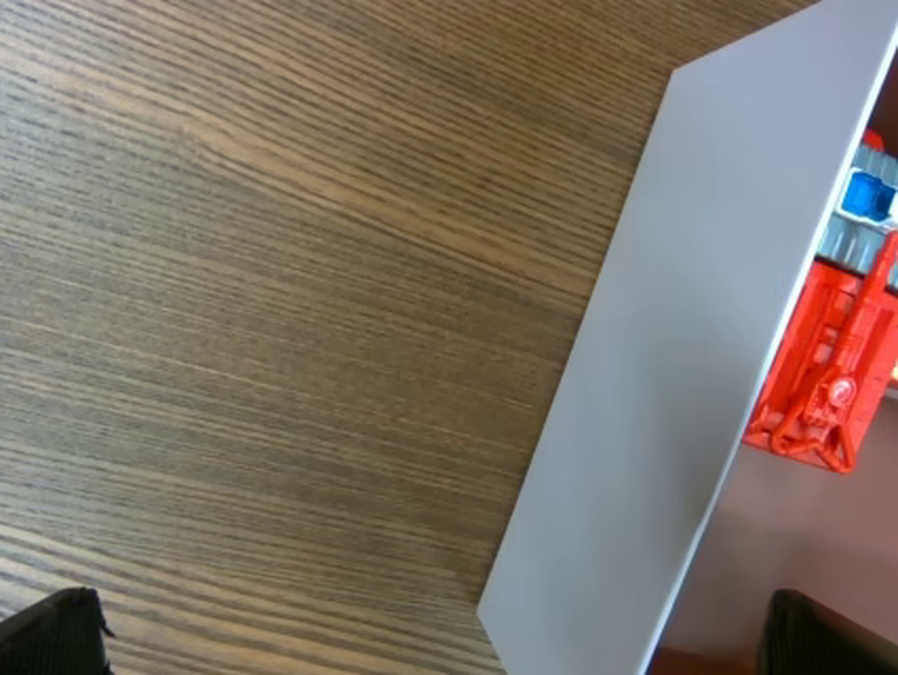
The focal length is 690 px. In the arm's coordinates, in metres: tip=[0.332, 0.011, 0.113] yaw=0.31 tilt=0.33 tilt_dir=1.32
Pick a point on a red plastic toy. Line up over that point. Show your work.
Red plastic toy: pixel (848, 328)
Where the gripper would land: (361, 418)
Error right in the picture ≈ 0.112 m
Error up in the picture ≈ 0.035 m
Picture right, in the arm's axes = (cos(yaw), sin(yaw)) = (cos(0.31), sin(0.31)) = (0.952, 0.305)
Picture up, in the arm's axes = (-sin(yaw), cos(yaw)) = (-0.305, 0.952)
Move = error right × picture right + error up × picture up = 0.112 × (0.952, 0.305) + 0.035 × (-0.305, 0.952) = (0.096, 0.067) m
Target = tip + move = (0.332, 0.011) + (0.096, 0.067) = (0.428, 0.078) m
Distance to move = √(0.096² + 0.067²) = 0.117 m
Lined up before moving (within 0.02 m)? 0.117 ≥ 0.02, so no
